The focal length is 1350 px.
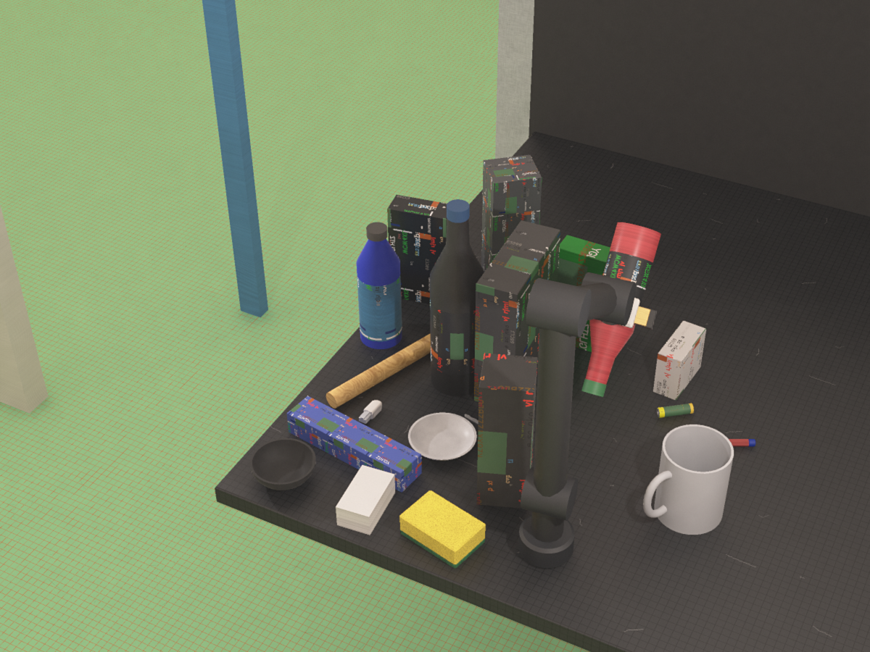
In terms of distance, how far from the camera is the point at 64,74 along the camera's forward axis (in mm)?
4414

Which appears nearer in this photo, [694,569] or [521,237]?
[694,569]

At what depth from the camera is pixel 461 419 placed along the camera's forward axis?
185.9 cm

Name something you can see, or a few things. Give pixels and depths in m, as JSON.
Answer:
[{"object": "mug", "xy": [689, 490], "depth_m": 1.664}, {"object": "box", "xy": [679, 360], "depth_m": 1.866}]

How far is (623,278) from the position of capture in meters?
1.78

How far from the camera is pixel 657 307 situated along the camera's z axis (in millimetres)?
2078

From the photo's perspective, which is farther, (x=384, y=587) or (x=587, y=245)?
(x=384, y=587)

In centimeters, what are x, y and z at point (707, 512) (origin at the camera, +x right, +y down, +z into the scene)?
(34.2, 23.4, 169.0)

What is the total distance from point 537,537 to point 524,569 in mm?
45

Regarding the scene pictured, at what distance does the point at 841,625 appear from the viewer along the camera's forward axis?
1599 mm

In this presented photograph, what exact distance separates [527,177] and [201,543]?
4.039ft

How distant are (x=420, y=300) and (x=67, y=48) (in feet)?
9.50

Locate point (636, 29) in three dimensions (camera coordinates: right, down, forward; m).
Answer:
(0.341, -0.501, 2.273)

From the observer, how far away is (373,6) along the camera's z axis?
4.79 meters

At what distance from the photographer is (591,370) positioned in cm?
179.8

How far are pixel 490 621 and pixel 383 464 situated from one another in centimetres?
99.0

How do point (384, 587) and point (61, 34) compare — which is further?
point (61, 34)

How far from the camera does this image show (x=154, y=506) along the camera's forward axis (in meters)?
2.90
